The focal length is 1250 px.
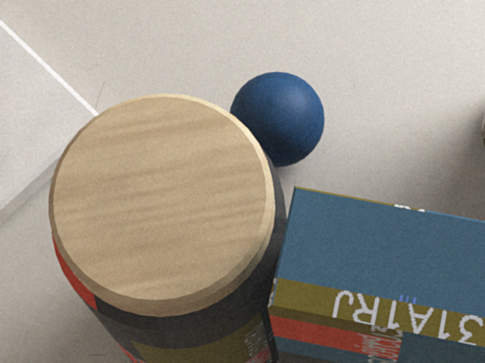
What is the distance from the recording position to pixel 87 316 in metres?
0.521

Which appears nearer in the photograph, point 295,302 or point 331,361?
point 295,302

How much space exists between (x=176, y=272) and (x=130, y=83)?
19.9 centimetres

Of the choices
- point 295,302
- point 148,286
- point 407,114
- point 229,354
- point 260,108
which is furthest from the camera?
point 407,114

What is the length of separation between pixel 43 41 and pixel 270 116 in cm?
12.3

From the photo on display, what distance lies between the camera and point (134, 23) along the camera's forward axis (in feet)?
1.849

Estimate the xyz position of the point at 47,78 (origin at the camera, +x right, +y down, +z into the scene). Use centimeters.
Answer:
(-8.4, -4.5, 54.1)

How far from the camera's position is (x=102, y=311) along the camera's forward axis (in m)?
0.388

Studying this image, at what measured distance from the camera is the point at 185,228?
375mm

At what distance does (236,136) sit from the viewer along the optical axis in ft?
1.258

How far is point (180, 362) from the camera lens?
1.420ft

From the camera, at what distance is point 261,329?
435 mm

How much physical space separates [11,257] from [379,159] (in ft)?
0.530

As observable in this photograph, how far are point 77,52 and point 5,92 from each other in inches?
1.57

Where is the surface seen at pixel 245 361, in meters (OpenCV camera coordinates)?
(0.001, 0.066, 0.458)

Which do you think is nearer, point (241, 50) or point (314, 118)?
point (314, 118)

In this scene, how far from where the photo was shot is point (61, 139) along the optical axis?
1.743 feet
